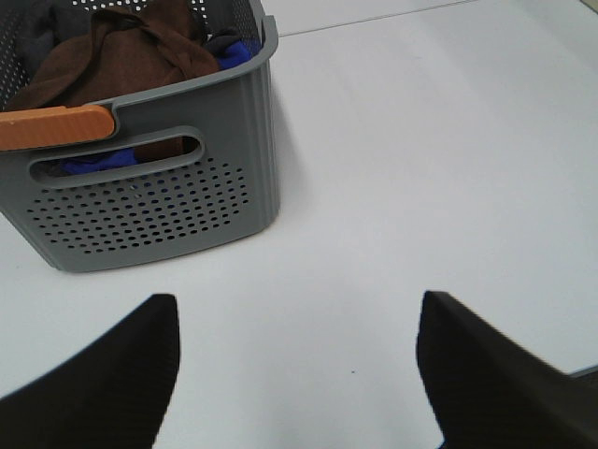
Ranking the brown towel at pixel (113,56) and the orange grip at pixel (56,126) by depth, the farther comes out as the brown towel.
Of the spot at (581,94) and the spot at (451,328), the one with the larger depth is the spot at (581,94).
The real-world distance between the orange grip at pixel (56,126) and the spot at (451,328) is approximately 27.5 centimetres.
Measured from the camera, the farther of the spot at (120,100) and the spot at (131,235) is the spot at (131,235).
From where the picture was taken, the spot at (272,154) is about 39.9 centimetres away.
Measured from the camera, the spot at (342,53) is 67.2 centimetres away.
As far as I can tell, the spot at (374,268) is 42.8 centimetres from the camera.
